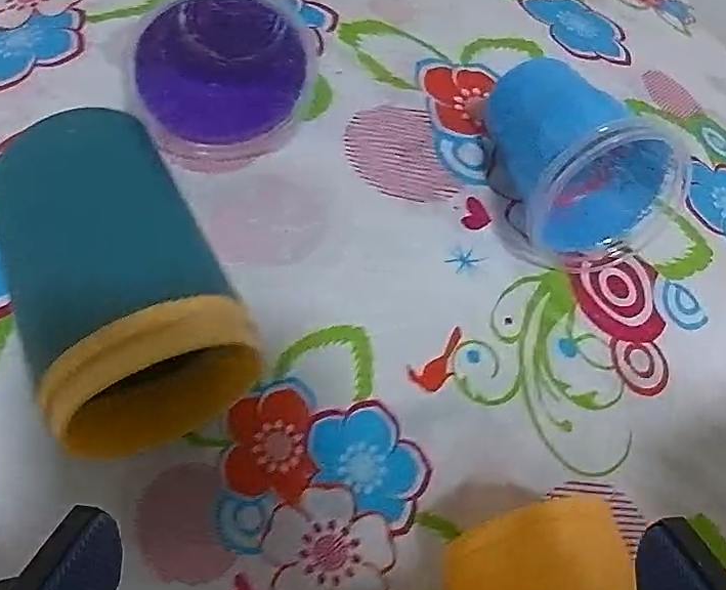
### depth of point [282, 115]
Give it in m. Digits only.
0.256

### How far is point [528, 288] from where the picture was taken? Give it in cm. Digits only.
25.6

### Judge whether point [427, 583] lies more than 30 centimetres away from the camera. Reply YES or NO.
NO

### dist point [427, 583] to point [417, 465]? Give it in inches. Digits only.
1.6

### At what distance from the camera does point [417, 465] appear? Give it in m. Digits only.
0.204

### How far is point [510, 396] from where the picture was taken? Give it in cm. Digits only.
22.6

